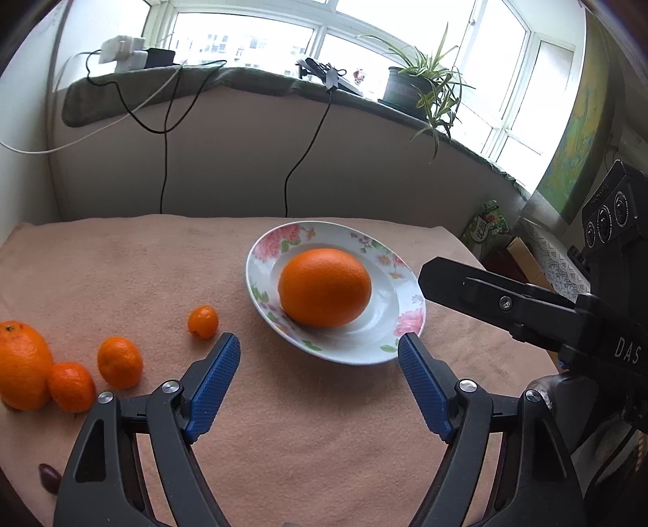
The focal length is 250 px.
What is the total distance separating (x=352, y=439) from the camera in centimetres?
14.9

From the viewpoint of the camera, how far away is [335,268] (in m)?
0.187

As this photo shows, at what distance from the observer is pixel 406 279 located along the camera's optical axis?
267 millimetres

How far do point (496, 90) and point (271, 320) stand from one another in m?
2.205

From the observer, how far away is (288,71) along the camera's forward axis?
2.995 ft

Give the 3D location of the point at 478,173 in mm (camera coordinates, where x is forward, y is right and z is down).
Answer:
(624, 500, -302)

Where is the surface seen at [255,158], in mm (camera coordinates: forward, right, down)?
(399, -112, -196)

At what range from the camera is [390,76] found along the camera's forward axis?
470 millimetres

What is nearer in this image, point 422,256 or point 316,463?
point 316,463

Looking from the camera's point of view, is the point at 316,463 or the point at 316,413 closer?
the point at 316,463

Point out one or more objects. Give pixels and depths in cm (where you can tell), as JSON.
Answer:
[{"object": "mandarin", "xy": [72, 386]}, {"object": "potted plant", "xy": [421, 87]}, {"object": "kumquat", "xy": [203, 321], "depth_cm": 17.4}, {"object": "peach-cloth tabletop", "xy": [324, 438], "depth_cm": 14.6}]

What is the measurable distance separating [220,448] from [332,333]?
0.133 metres

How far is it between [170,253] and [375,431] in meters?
0.258

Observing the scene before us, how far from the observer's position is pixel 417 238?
16.61 inches

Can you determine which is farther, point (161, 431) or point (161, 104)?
point (161, 104)

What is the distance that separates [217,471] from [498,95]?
2.337 meters

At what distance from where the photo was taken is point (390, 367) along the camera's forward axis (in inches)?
8.16

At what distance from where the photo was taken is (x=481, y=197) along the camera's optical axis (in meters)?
0.712
